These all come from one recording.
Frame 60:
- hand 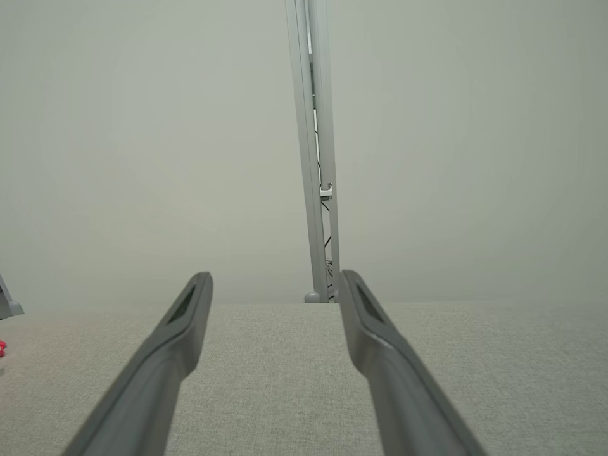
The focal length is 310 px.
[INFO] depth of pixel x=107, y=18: 0.62 m
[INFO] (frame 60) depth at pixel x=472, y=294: 0.73 m
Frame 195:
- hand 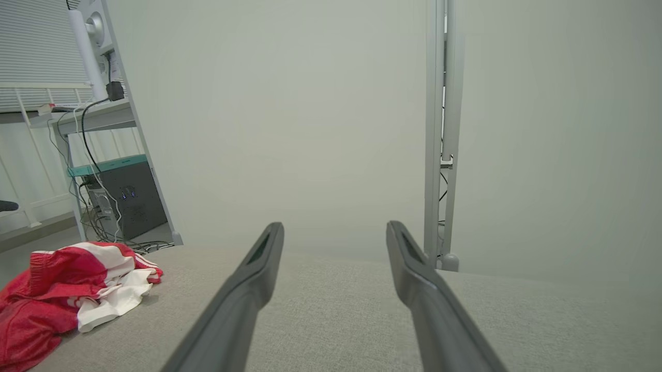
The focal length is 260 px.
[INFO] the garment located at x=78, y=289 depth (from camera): 0.33 m
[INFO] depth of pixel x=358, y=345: 0.26 m
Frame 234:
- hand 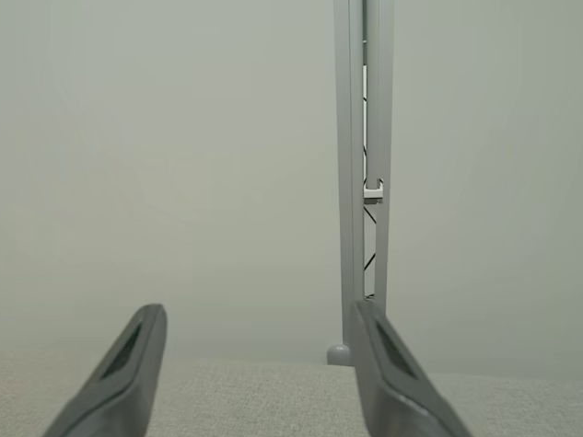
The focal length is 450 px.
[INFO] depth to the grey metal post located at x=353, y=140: 0.64 m
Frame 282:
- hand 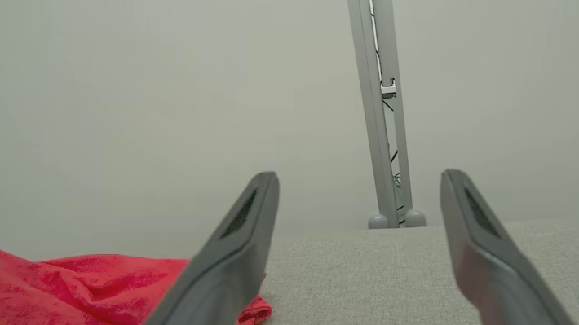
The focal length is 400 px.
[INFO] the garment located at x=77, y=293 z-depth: 0.32 m
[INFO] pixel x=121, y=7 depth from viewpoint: 0.75 m
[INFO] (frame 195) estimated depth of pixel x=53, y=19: 1.90 m
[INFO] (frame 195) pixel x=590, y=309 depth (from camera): 0.29 m
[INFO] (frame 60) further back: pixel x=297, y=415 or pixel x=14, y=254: pixel x=14, y=254
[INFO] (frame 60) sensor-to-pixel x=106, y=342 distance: 0.39 m
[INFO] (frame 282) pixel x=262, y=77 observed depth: 0.73 m
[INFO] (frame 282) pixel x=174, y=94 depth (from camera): 0.78 m
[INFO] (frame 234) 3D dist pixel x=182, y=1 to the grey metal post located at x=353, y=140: 0.29 m
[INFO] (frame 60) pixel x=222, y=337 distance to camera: 0.38 m
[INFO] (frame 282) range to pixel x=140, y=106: 0.81 m
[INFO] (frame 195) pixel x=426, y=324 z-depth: 0.07 m
